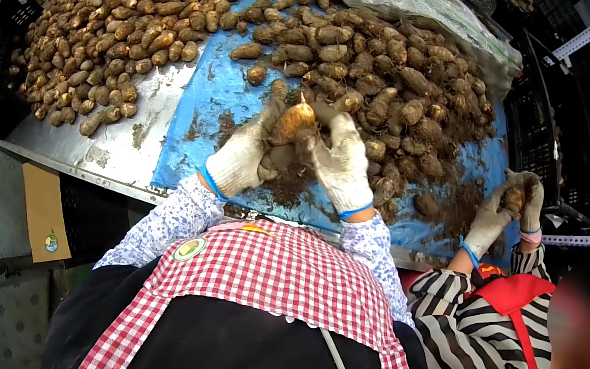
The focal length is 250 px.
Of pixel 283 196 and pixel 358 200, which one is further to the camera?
pixel 283 196

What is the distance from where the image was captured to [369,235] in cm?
32.7

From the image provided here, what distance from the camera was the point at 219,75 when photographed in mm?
530

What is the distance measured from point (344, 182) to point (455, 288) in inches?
11.38

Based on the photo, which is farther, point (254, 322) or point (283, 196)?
point (283, 196)

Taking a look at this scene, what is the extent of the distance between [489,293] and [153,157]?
72.1 cm

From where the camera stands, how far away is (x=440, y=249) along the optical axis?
54.0 cm

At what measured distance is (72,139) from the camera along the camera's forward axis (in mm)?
459

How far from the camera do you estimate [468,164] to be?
0.584 meters

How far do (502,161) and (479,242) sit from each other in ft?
1.568

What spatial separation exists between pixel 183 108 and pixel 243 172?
0.292 m

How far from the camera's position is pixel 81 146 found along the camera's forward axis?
46.0cm

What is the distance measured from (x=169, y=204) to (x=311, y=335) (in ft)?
0.841

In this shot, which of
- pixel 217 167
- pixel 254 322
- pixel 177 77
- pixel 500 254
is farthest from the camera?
pixel 500 254

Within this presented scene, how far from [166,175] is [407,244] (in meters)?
0.554

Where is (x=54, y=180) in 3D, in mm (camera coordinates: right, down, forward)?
(-861, -26, 605)

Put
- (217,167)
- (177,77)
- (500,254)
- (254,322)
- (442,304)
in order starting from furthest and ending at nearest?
(500,254) → (177,77) → (442,304) → (217,167) → (254,322)

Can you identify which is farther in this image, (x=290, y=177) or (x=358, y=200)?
(x=290, y=177)

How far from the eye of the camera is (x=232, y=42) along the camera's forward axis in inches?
21.50

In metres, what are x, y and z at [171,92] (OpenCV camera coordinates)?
(-0.282, -0.218, 0.513)

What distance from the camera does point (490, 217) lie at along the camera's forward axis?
353 millimetres

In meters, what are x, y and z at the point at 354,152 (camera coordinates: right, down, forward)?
(0.076, -0.040, 0.318)

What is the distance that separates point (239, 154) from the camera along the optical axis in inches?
12.48
